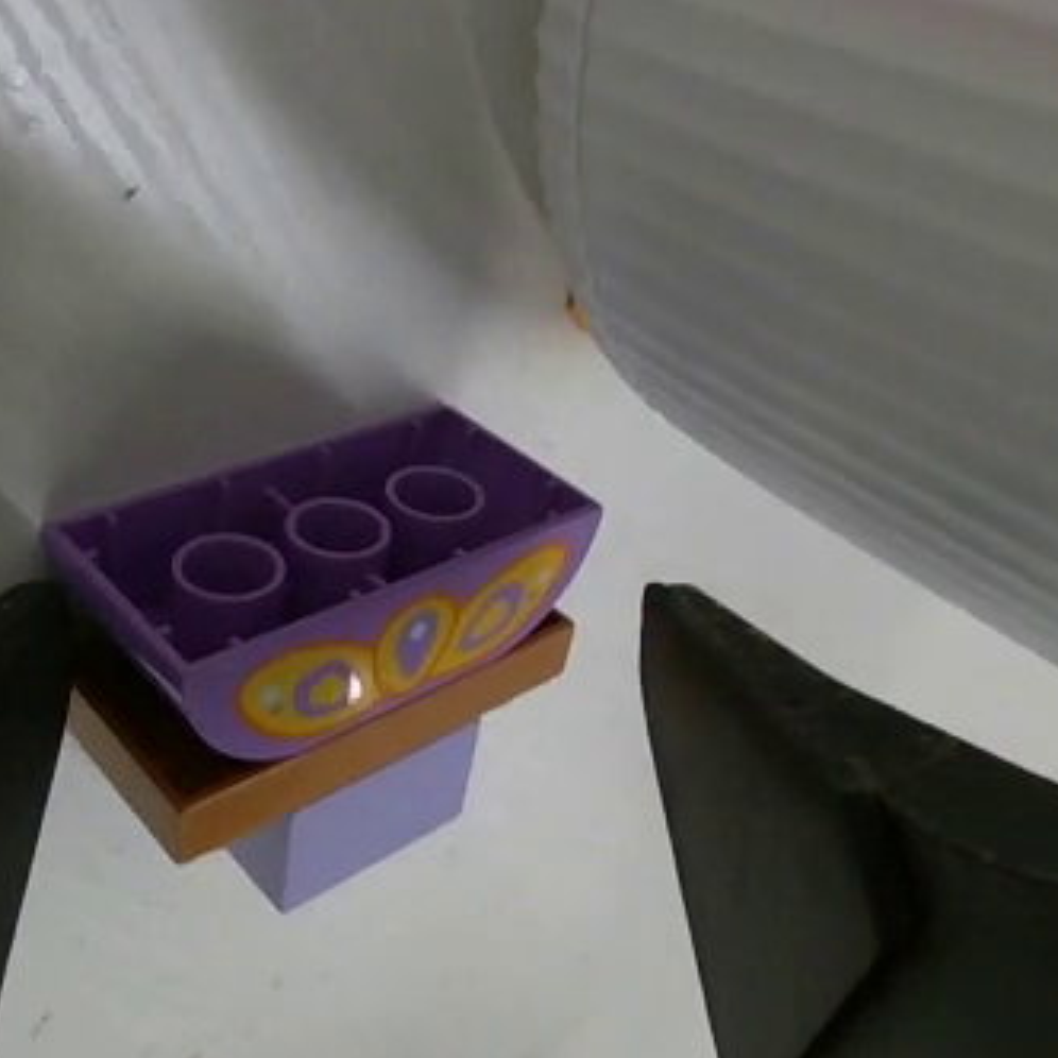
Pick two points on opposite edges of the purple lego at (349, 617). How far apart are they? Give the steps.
Real size ≈ 3.6 cm
Edge pixels: (297, 450), (379, 711)
Apparent size = √((379 - 297)² + (711 - 450)²) = 274 px
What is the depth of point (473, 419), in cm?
18.7
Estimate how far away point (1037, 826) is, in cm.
7.5
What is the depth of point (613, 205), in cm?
13.4
